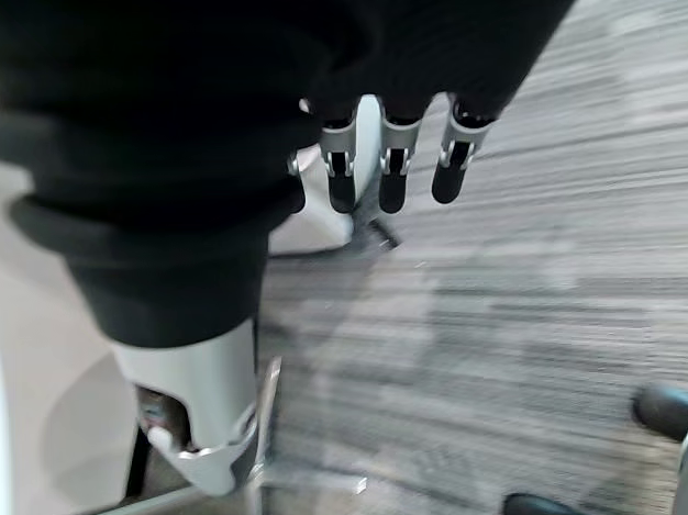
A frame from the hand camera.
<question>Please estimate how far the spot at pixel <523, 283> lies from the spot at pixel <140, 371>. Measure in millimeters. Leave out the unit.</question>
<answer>649</answer>
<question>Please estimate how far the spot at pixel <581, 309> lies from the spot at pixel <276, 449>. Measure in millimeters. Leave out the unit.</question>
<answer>630</answer>
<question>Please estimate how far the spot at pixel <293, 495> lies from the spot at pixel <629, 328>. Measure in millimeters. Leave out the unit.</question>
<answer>658</answer>
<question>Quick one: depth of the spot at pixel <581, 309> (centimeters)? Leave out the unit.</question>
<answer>56.7</answer>
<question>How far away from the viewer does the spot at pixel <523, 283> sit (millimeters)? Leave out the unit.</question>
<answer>610</answer>
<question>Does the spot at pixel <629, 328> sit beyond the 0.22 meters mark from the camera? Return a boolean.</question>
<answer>true</answer>
